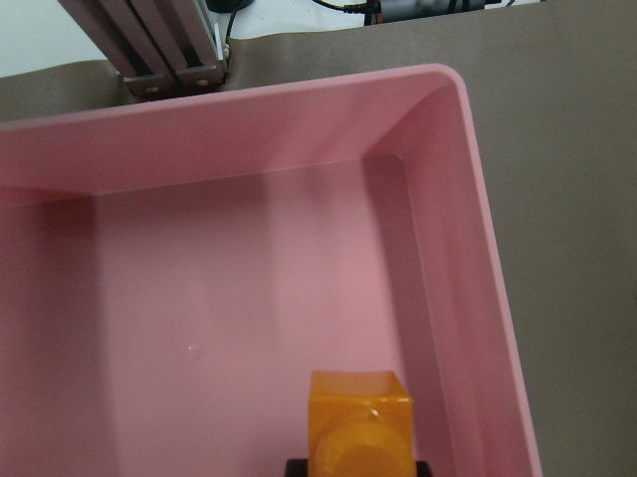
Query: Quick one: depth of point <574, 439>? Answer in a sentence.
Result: Point <574, 439> has a depth from the camera of 28.6 cm.
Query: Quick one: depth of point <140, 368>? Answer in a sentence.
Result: Point <140, 368> has a depth from the camera of 29.0 cm.
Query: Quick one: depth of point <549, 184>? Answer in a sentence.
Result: Point <549, 184> has a depth from the camera of 31.0 cm.
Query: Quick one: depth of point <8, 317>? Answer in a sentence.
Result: Point <8, 317> has a depth from the camera of 29.4 cm.
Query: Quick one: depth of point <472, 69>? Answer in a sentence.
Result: Point <472, 69> has a depth from the camera of 32.1 cm.
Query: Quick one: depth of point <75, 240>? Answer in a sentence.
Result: Point <75, 240> has a depth from the camera of 30.2 cm.
